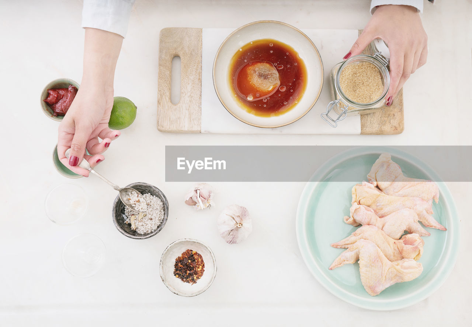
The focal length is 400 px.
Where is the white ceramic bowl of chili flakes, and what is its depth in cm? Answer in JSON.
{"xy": [171, 264], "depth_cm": 69.2}
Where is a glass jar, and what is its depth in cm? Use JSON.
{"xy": [347, 102], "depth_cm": 65.8}
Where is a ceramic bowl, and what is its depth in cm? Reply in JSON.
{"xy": [284, 38], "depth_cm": 69.7}
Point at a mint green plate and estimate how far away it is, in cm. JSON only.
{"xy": [333, 230], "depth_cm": 70.8}
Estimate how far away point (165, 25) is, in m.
0.738
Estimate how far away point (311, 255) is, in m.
0.691
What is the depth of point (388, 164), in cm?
69.5
